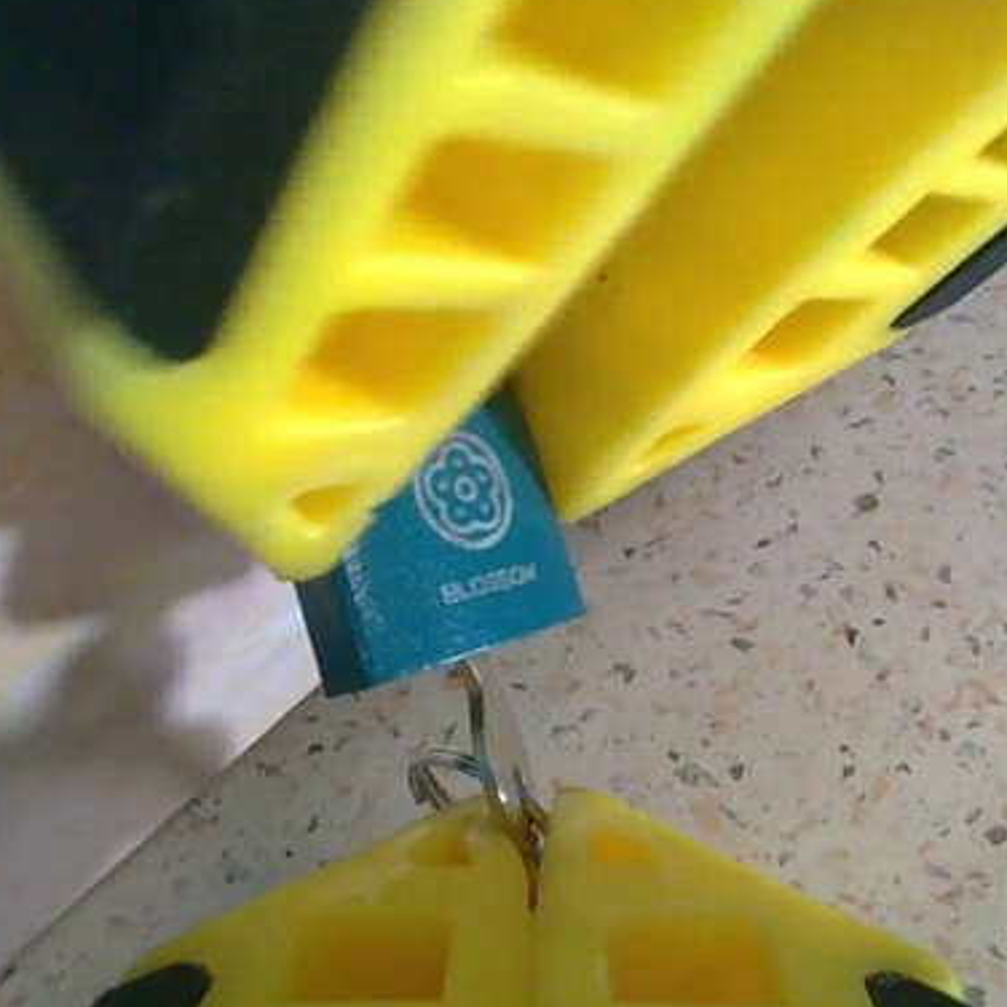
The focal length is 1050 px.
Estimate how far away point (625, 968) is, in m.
0.069
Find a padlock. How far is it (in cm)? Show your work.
Pixel: (453, 558)
Edge pixels: (297, 594), (549, 503)
Span in the image = sqrt((549 - 297)**2 + (594 - 503)**2) = 268 px
Actual span ~ 2.1 cm
Depth = focal length * actual span / span in the image = 1050 * 2.1 / 268 = 8.2 cm
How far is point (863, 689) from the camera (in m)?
0.143
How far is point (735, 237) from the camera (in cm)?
6.6
